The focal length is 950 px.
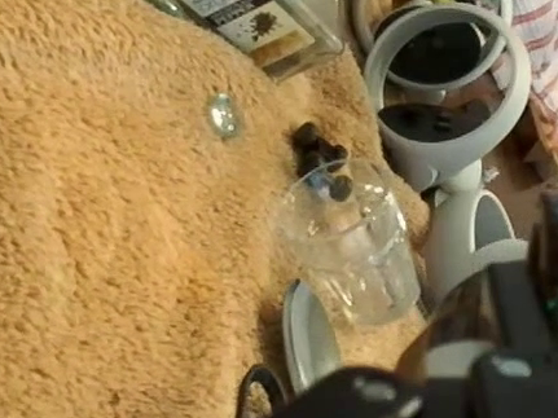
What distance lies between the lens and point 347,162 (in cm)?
43.1

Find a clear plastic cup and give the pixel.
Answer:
[355, 243]

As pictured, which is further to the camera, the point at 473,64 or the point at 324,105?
the point at 473,64

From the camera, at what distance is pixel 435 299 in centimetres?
49.0

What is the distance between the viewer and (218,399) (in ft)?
1.046

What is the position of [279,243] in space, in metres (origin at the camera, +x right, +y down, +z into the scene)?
(0.001, 0.014, 0.393)

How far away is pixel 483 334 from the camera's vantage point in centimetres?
14.2

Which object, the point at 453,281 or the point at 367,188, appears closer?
the point at 367,188

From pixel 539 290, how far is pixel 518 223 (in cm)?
58.1

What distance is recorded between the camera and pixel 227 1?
0.398 m

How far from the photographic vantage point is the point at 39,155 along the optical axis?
29.5cm

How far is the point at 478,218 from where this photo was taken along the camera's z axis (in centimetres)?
53.6

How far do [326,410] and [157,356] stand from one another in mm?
202

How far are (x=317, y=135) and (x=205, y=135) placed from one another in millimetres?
88

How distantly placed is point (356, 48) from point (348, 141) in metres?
0.099

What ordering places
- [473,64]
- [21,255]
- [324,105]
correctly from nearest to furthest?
1. [21,255]
2. [324,105]
3. [473,64]

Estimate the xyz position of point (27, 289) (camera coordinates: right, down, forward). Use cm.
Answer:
(-6.8, 2.2, 26.9)

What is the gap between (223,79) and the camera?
1.306 feet
